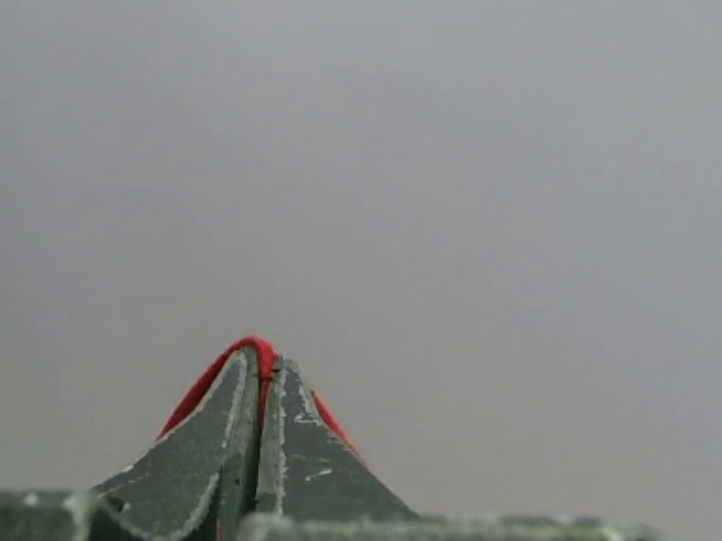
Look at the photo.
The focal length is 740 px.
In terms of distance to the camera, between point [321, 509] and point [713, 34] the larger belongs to point [713, 34].
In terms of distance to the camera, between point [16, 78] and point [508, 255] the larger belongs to point [508, 255].
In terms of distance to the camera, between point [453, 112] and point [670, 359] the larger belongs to point [670, 359].
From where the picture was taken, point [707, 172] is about 766 mm away.
